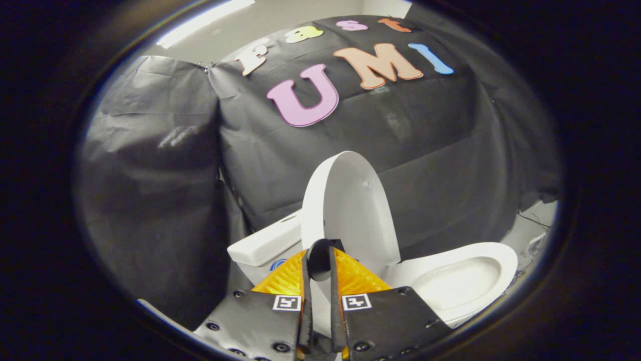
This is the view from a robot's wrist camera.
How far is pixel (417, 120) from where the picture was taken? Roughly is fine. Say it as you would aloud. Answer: five hundred fifty-one millimetres
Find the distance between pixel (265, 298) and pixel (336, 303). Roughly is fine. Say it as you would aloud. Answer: thirty-six millimetres
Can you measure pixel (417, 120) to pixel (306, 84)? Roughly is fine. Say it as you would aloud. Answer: five hundred fifteen millimetres
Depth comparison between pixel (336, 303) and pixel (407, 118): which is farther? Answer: pixel (407, 118)
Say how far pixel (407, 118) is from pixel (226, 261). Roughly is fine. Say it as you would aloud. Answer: nine hundred seventy-nine millimetres
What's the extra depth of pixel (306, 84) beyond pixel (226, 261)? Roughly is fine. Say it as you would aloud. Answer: one hundred six millimetres
